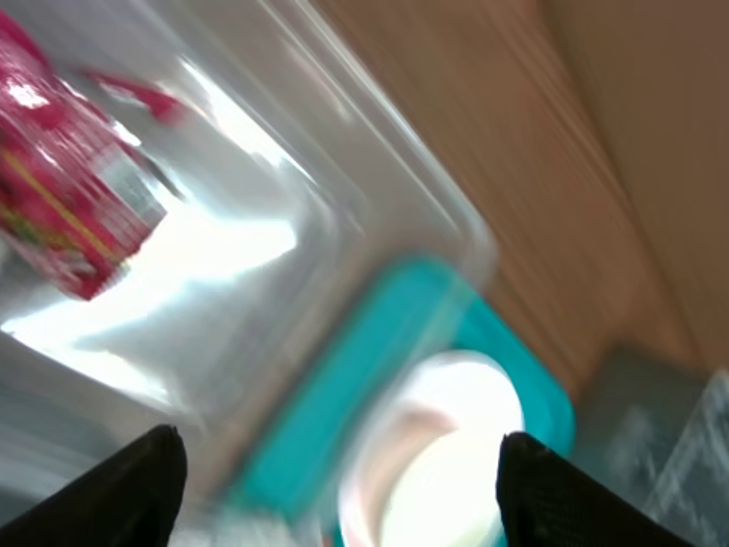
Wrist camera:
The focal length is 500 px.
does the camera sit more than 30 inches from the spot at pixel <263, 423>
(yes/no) no
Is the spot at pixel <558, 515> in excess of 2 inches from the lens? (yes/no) yes
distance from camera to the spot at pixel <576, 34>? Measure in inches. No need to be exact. 15 inches
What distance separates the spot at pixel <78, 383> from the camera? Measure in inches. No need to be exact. 10 inches
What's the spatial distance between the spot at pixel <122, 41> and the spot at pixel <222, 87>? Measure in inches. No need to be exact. 2 inches
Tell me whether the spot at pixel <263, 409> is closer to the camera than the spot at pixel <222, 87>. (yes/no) no
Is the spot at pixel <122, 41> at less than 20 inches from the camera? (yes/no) yes
